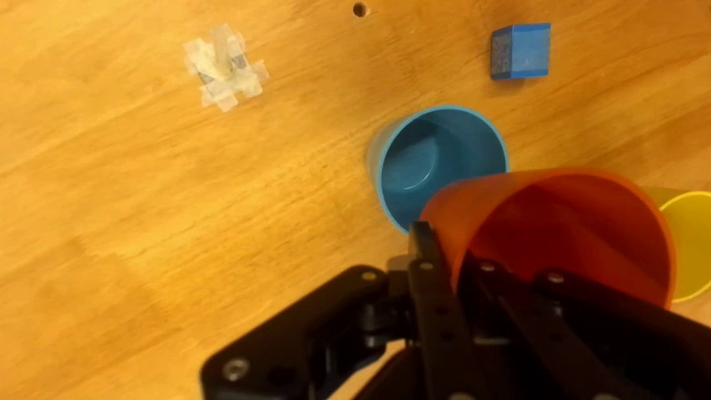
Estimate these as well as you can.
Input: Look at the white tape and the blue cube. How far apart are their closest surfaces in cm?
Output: 16
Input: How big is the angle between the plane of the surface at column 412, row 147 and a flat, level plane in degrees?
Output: 7
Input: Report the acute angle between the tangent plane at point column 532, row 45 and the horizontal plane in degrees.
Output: 2
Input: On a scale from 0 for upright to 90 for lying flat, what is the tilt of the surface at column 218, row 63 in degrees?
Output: 89
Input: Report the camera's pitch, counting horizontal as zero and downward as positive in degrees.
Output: 73
